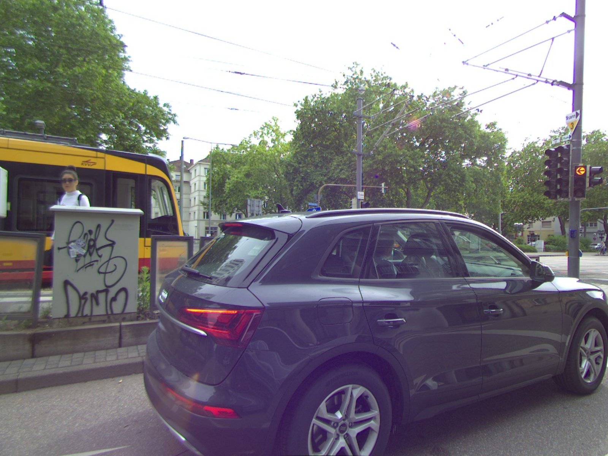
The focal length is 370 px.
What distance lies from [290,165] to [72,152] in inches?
1411

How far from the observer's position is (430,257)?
2.83 meters

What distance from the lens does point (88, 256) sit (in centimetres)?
420

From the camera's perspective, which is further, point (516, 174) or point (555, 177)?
point (516, 174)

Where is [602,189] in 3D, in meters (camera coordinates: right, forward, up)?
(47.81, 57.17, 5.91)

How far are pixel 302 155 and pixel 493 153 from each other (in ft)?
73.6

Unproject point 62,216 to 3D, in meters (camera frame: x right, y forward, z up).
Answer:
(-2.54, 4.11, 0.12)

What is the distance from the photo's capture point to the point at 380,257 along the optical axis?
3724mm

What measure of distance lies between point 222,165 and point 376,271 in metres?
62.1

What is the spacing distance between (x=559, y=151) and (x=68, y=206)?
10.8 metres

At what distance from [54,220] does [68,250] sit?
1.08 ft

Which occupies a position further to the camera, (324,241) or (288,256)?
(324,241)

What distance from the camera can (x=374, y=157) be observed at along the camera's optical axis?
3689 cm

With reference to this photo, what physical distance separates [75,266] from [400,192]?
51.0 m

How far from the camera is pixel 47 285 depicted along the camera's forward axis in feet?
12.9

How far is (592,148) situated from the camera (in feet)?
188

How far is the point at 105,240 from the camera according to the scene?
4.27m

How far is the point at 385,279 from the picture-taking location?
3573 millimetres

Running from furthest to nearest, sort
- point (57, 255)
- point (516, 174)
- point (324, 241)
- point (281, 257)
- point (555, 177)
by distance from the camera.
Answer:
point (516, 174) → point (555, 177) → point (57, 255) → point (324, 241) → point (281, 257)

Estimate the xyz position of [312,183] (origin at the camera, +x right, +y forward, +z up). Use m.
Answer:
(1.31, 52.67, 6.00)

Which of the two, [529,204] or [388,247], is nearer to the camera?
[388,247]

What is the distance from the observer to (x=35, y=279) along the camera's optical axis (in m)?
3.91

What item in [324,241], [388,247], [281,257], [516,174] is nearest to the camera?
[281,257]
